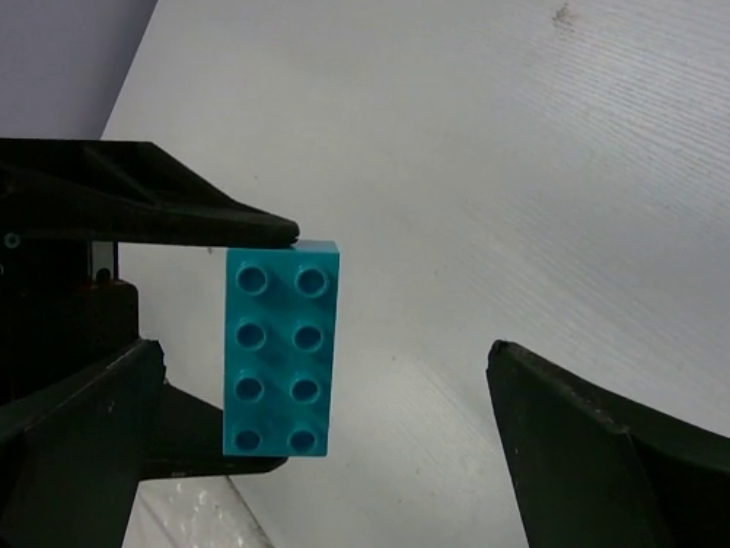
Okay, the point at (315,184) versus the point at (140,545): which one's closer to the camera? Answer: the point at (315,184)
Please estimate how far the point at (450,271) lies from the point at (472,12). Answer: roughly 7.1 inches
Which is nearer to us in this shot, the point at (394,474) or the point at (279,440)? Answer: the point at (279,440)
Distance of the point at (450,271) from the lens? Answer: roughly 15.4 inches
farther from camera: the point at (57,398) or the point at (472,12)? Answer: the point at (472,12)
